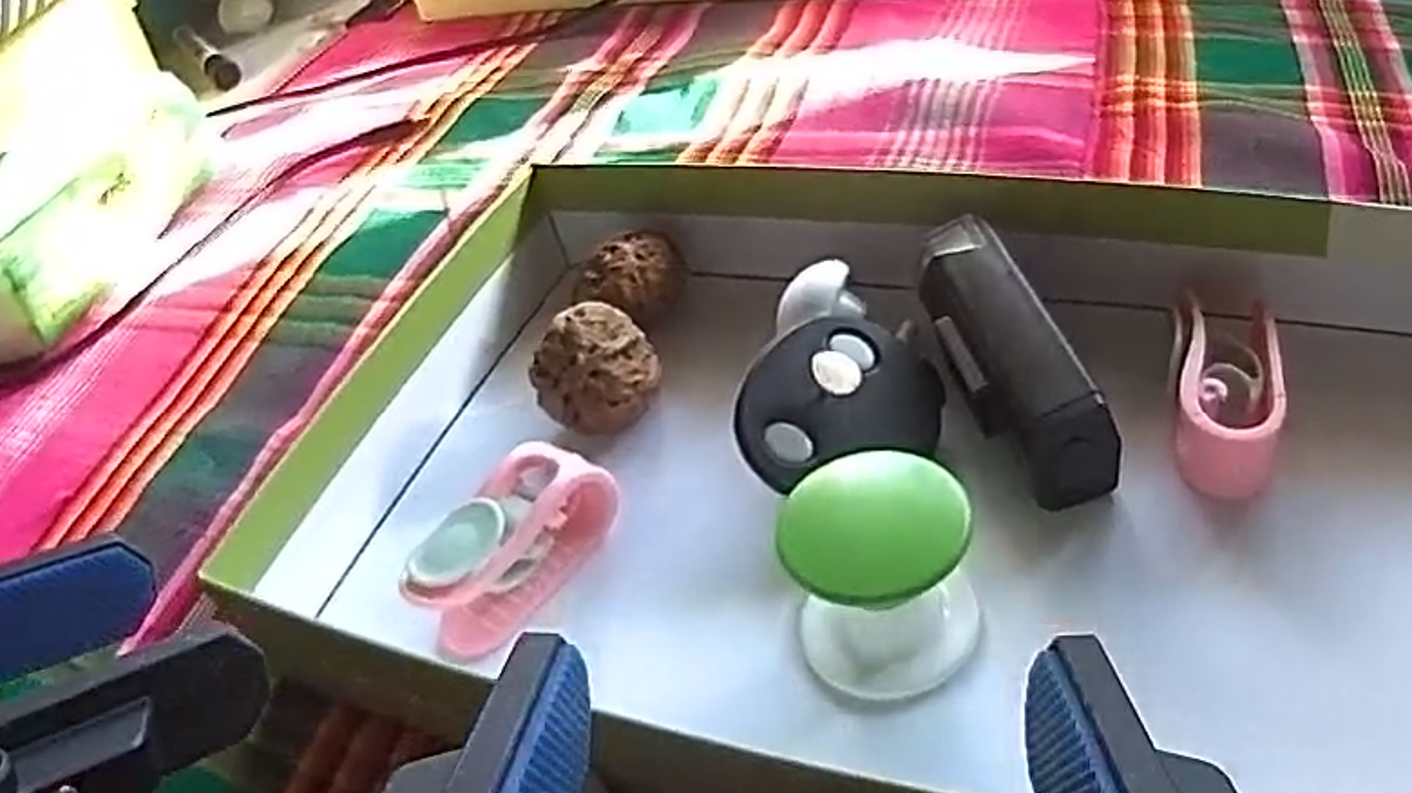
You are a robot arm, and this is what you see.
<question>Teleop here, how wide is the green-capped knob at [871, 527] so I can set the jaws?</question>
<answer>3.3 cm</answer>
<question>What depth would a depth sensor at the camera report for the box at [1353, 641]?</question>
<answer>18.0 cm</answer>
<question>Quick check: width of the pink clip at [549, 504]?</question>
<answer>2.5 cm</answer>
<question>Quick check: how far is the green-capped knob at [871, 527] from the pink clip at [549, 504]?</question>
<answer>6.9 cm</answer>
